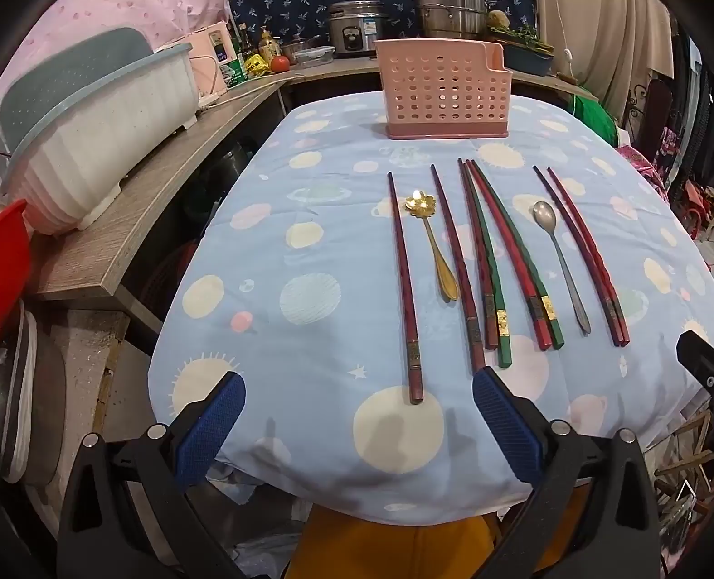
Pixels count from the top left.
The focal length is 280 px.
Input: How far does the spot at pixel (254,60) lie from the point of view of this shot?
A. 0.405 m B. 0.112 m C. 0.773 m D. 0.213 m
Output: C
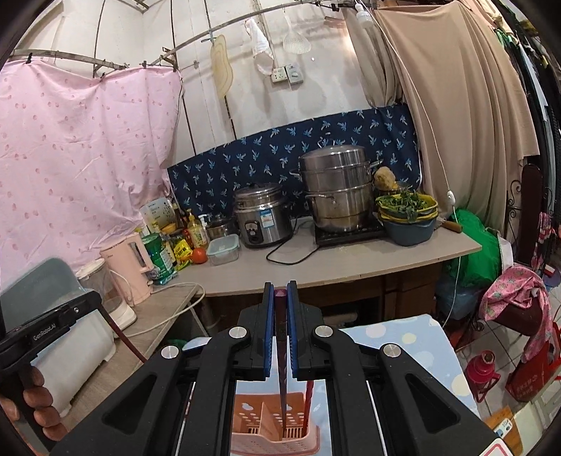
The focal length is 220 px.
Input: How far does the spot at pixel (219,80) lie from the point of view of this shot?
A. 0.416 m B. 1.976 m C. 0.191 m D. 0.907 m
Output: D
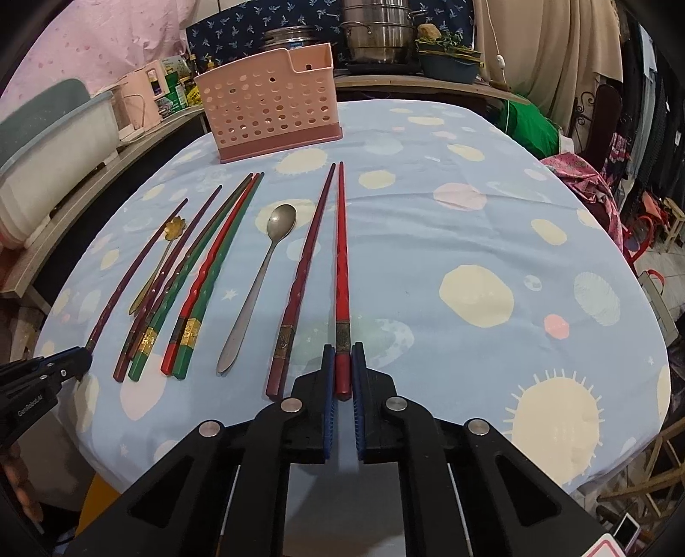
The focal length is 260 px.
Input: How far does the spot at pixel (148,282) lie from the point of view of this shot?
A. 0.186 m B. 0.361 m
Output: A
